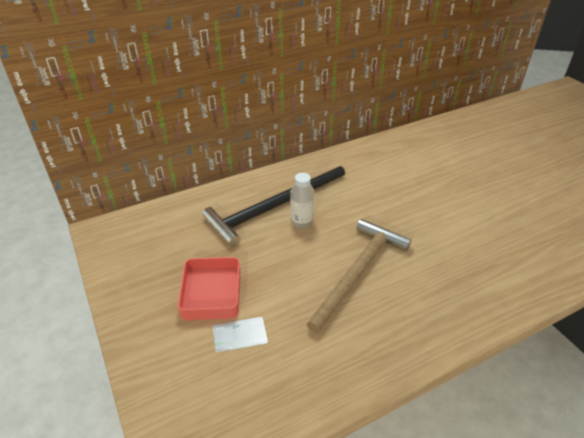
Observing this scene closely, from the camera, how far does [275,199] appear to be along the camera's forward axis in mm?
1054

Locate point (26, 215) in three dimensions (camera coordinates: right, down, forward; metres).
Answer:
(-1.316, -0.019, 2.425)

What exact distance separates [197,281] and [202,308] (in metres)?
0.065

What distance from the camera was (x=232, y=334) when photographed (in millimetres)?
824

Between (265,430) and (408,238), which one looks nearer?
(265,430)

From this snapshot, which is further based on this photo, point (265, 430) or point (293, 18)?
point (293, 18)

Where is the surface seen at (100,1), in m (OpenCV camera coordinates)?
(-0.374, -0.424, 0.954)

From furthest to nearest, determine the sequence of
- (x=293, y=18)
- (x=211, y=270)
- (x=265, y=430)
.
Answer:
1. (x=293, y=18)
2. (x=211, y=270)
3. (x=265, y=430)

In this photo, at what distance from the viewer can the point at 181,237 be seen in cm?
100.0

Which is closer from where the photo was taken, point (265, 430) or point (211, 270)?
point (265, 430)

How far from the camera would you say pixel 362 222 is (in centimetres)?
99.7

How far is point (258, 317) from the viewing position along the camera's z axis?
2.789 ft

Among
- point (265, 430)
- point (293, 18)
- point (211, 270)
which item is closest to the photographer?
point (265, 430)

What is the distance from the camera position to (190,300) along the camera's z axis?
0.875 metres

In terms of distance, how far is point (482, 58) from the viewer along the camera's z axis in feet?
5.134

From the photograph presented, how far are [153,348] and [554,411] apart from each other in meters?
1.489

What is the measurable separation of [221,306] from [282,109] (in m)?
0.642

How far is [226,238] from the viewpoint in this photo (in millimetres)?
971

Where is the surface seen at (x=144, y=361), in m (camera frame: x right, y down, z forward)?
(-0.237, 0.230, 0.786)

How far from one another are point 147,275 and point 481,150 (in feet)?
2.837

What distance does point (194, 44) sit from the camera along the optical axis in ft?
3.590

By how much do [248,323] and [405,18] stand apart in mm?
951

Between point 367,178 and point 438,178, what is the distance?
0.551 feet
